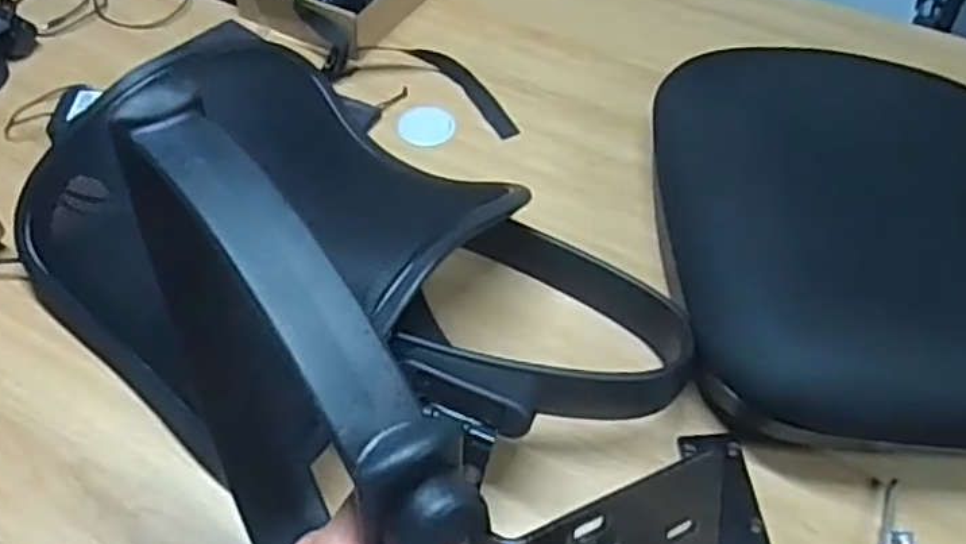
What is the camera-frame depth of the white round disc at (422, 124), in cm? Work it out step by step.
Edge pixels: (396, 126), (456, 126)
Real span across the line of sight ≈ 7.2 cm
Span in pixels = 456 − 396 = 60 px
Focal length ≈ 840 px
Depth = focal length × real span / span in pixels = 840 × 7.2 / 60 = 100.8 cm
